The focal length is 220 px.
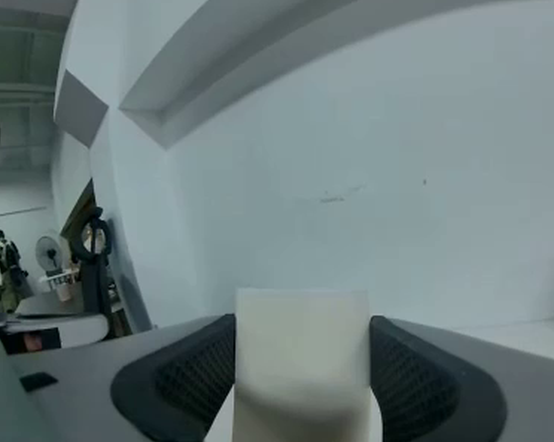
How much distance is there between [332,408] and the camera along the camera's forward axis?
0.258 ft

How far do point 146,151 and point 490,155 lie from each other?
897 millimetres

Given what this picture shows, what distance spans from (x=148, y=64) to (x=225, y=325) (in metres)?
0.650

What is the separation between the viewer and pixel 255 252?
0.571 meters

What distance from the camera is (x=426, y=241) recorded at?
1.093 ft

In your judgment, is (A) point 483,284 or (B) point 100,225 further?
(B) point 100,225

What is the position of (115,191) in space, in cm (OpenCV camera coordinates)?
(-49.8, -8.7, 62.5)

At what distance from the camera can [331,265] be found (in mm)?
452

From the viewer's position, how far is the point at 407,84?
299mm

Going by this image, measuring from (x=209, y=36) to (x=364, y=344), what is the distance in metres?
0.619

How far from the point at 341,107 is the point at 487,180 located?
0.280 meters

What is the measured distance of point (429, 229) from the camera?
12.86 inches

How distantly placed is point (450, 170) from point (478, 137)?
7.0 centimetres

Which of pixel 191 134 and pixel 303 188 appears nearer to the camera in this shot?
pixel 303 188

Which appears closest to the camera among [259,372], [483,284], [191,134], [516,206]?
[259,372]

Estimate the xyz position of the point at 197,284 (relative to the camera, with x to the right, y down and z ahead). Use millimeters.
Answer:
(-286, 228, 782)

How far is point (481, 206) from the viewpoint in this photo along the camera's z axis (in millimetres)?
269

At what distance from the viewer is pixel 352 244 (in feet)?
1.366

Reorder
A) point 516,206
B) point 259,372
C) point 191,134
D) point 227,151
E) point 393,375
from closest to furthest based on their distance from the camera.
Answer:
point 393,375
point 259,372
point 516,206
point 227,151
point 191,134

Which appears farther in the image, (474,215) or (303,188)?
(303,188)

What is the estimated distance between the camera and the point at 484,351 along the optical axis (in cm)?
4.2

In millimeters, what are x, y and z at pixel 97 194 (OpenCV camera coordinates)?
(-718, -99, 788)

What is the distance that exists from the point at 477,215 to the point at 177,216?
82.0 centimetres
